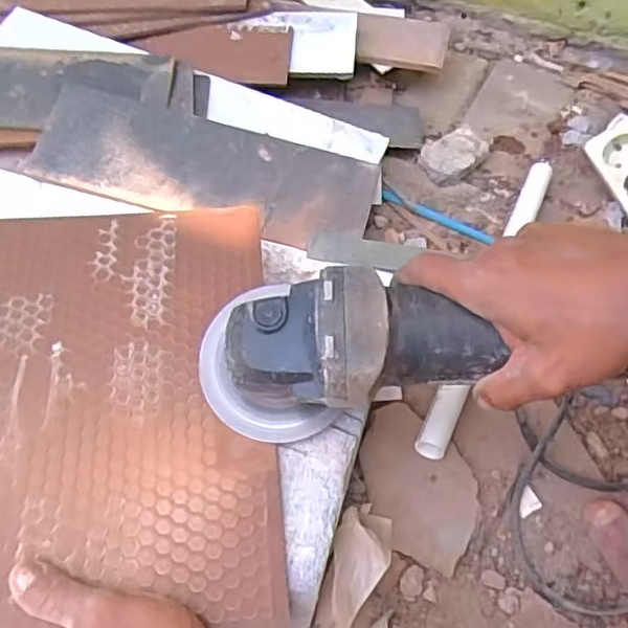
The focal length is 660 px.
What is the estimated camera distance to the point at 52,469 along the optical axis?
38.7cm

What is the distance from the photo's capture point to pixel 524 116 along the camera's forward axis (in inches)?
28.29

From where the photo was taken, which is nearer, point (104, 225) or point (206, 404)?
point (206, 404)

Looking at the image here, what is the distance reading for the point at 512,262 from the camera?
324 mm

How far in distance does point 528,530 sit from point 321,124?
40.2 cm

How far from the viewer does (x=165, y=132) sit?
1.910 ft

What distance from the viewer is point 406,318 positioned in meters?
0.34

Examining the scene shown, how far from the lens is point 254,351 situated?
0.36 meters

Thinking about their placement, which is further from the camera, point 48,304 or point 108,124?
point 108,124

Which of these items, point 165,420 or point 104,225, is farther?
point 104,225

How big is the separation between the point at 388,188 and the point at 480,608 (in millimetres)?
382

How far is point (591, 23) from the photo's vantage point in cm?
73.1

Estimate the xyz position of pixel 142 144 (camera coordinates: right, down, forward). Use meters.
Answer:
(-0.149, -0.147, 0.577)

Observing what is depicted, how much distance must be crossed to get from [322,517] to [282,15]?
0.53 metres

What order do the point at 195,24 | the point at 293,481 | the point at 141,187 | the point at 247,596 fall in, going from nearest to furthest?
the point at 247,596 < the point at 293,481 < the point at 141,187 < the point at 195,24

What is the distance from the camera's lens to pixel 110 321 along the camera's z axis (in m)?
0.44

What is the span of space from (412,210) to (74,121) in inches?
12.50

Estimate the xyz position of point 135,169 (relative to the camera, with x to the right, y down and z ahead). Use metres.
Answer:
(-0.154, -0.125, 0.570)

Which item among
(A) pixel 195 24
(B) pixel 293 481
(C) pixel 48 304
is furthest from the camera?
(A) pixel 195 24

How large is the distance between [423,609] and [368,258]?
0.27m

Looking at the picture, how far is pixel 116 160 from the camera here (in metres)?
0.57

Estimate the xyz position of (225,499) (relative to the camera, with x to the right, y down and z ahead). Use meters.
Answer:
(-0.051, 0.108, 0.383)

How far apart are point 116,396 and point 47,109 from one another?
12.43 inches
